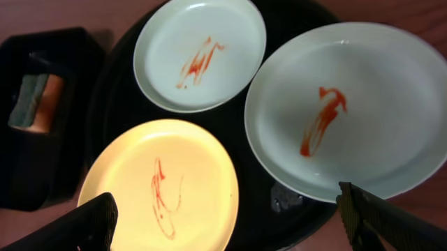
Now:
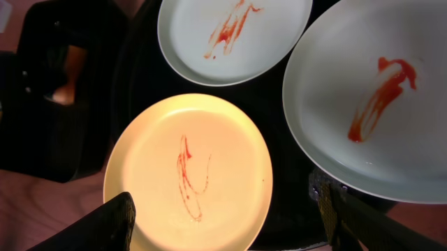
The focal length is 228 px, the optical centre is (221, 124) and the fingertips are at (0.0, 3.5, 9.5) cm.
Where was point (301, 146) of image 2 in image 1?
[262, 162]
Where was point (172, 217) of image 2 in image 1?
[147, 237]
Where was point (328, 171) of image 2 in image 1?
[286, 184]
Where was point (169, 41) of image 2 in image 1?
[144, 72]
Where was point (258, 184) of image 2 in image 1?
[226, 200]
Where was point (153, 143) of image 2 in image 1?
[128, 167]
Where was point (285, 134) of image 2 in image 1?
[248, 154]
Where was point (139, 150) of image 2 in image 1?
[113, 174]
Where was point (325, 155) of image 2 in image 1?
[282, 170]
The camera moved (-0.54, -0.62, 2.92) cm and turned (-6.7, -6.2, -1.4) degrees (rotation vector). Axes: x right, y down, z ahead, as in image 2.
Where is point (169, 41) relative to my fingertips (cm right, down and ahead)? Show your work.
Same point in image 1: (144, 72)
Lens distortion: small
With the camera's turn undone = (144, 72) rotated by (6.7, 6.2, 1.4) degrees = (170, 43)
Shift in y = 43 - 41 = 2 px, too small to triangulate
Estimated depth ~ 29.2 cm
Right of the camera = (x - centre x) * depth / focal length = (169 - 221) * 29.2 / 228 = -6.7 cm
Down from the camera = (y - centre y) * depth / focal length = (41 - 124) * 29.2 / 228 = -10.6 cm
Offset = (right, down, depth) - fingertips = (-6.7, -10.6, 29.2) - (0.0, 3.5, 9.5) = (-6.7, -14.1, 19.7) cm
Would the fingertips close on that exact spot? no
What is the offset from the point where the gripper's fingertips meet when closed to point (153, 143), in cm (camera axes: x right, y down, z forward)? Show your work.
Same point in image 1: (128, 167)
Lens distortion: small
With the camera's turn undone = (128, 167) rotated by (6.7, 6.2, 1.4) degrees = (156, 137)
Shift in y = 137 - 143 = -6 px, too small to triangulate
Estimated depth ~ 27.1 cm
Right of the camera = (x - centre x) * depth / focal length = (153 - 221) * 27.1 / 228 = -8.1 cm
Down from the camera = (y - centre y) * depth / focal length = (143 - 124) * 27.1 / 228 = 2.3 cm
Offset = (right, down, depth) - fingertips = (-8.1, 2.3, 27.1) - (0.0, 3.5, 9.5) = (-8.1, -1.2, 17.6) cm
Would the fingertips close on that exact spot? no
